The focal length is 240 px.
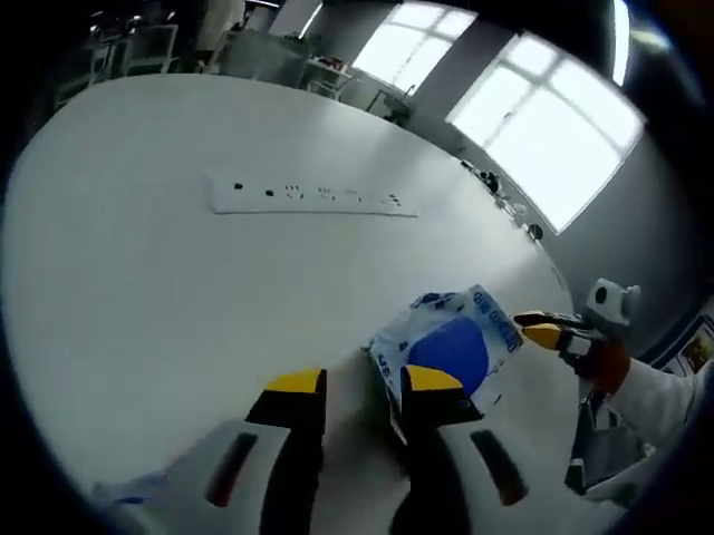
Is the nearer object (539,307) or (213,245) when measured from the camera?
(213,245)

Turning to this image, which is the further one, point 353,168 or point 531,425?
point 353,168

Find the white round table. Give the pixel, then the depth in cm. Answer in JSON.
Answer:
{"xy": [167, 278], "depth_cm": 11.6}

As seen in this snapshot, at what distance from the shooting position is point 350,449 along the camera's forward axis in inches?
4.44

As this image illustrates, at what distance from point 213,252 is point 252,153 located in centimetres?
16.4

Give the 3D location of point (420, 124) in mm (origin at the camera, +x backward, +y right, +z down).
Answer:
(-2451, 676, -1730)

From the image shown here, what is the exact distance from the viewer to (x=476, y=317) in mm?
248

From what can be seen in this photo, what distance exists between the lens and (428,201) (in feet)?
1.431

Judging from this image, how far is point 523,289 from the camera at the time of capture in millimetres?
463

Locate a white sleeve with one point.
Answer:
[658,399]

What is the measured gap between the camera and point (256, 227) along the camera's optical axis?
182 mm

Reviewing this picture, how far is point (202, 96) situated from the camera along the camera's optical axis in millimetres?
281

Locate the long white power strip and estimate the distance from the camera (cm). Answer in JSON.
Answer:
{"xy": [314, 196], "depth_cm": 25.1}

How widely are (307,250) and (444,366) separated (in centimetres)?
15.3

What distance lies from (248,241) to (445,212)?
0.390 meters

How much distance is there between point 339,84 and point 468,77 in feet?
5.393

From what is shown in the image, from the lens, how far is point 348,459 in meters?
0.107

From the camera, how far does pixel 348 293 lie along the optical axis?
19.3 centimetres

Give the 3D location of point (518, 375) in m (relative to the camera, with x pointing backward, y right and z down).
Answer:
(-0.250, 0.213, 0.152)

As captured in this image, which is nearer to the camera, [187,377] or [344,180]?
[187,377]
